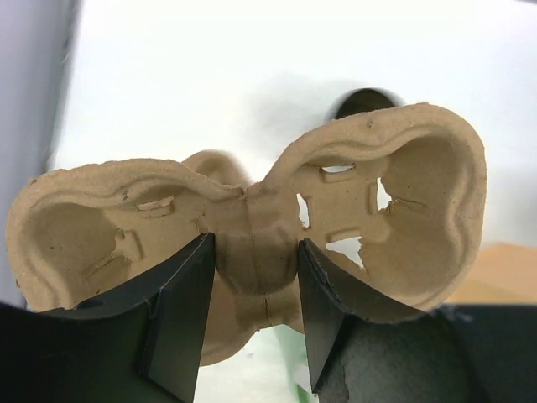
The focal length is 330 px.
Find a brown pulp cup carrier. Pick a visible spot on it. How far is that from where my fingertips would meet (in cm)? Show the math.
Where the fingertips would meet: at (255, 243), depth ≈ 14.9 cm
Brown pulp cup carrier: at (90, 227), depth ≈ 15.9 cm
Ahead = object depth - fingertip depth = 15.9 - 14.9 = 1.0 cm
Right of the fingertips ≈ -8.1 cm
Down from the fingertips ≈ -0.7 cm
Distance = sqrt(ahead^2 + right^2 + down^2) = sqrt(1.0^2 + (-8.1)^2 + (-0.7)^2) = 8.2 cm
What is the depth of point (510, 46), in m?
0.481
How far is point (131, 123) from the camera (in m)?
0.433
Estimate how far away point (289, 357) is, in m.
0.453
